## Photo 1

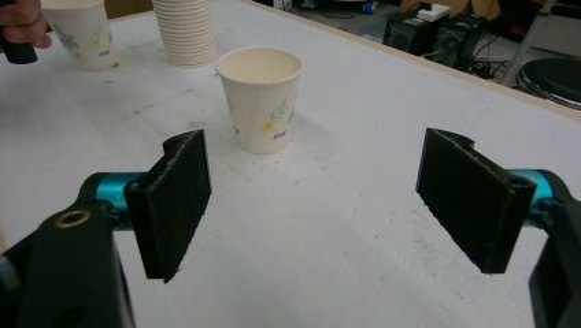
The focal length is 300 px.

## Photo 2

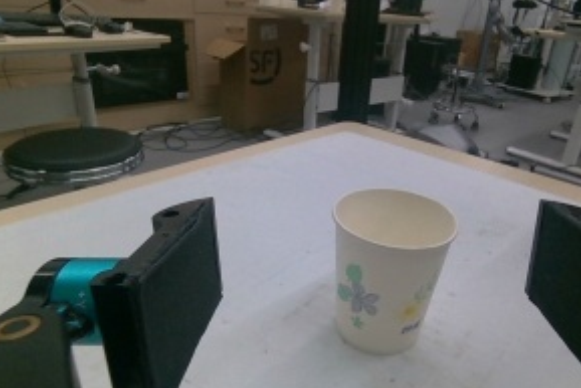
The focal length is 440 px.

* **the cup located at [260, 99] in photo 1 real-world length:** 9.8 centimeters.
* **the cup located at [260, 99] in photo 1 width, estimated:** 5.8 centimeters.
